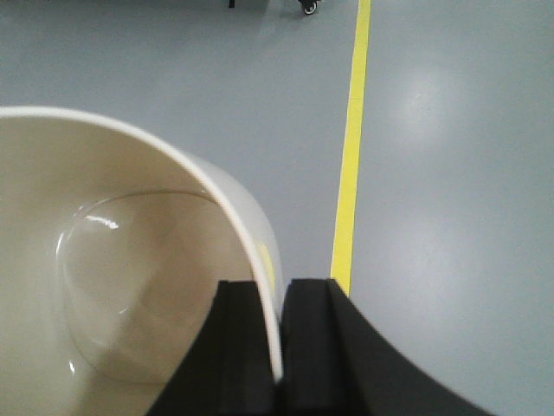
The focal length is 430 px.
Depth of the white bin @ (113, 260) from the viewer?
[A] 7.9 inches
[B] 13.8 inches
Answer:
A
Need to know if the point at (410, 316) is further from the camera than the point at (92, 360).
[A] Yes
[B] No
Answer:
A
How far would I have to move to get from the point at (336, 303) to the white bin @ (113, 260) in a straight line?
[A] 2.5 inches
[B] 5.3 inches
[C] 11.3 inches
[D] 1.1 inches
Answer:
B
